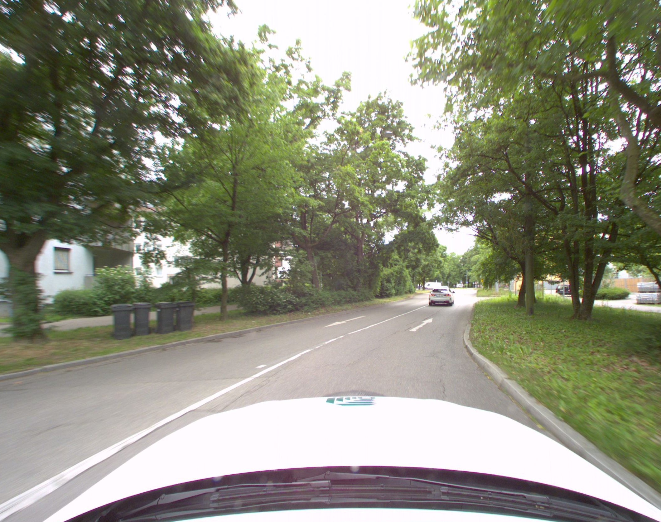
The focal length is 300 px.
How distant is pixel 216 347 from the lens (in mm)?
7990

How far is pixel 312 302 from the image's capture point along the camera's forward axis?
645 inches

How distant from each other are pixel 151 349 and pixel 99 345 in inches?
44.7

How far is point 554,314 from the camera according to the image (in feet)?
42.8

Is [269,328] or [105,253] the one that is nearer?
[269,328]

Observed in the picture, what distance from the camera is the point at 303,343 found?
828 centimetres

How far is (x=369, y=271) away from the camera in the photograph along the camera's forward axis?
25.8 m

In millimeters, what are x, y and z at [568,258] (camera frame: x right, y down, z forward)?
(9519, -100, 11541)

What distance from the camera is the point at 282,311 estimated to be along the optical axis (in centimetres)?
1455

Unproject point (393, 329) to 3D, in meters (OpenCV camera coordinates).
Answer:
(2.29, 2.43, 10.56)

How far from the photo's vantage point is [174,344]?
822 centimetres

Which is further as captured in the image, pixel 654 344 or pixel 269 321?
pixel 269 321

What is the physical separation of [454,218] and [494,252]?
4964 mm

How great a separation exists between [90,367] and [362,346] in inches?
225

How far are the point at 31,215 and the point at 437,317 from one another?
14.3m

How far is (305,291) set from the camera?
52.2ft

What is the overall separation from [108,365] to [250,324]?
216 inches

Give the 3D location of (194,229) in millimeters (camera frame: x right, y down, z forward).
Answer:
(-5073, -1120, 11845)

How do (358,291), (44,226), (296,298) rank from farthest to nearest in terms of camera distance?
1. (358,291)
2. (296,298)
3. (44,226)

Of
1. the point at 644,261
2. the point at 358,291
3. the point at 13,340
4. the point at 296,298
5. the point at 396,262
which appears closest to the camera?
the point at 13,340

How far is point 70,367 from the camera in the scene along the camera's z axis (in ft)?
20.2

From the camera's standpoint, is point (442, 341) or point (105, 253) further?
point (105, 253)

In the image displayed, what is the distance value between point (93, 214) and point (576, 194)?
52.9 ft
